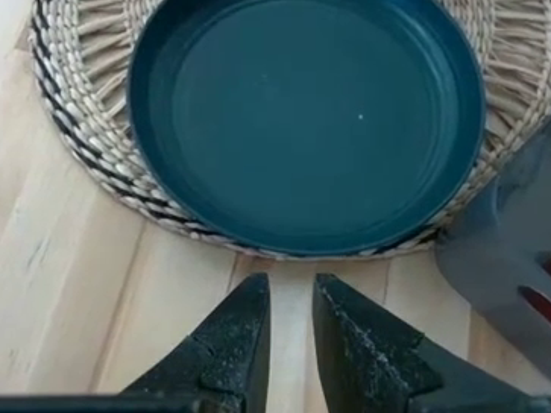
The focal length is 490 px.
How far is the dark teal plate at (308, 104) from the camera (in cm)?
26.7
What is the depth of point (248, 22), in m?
0.307
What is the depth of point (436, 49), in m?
0.292
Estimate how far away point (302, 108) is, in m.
0.292
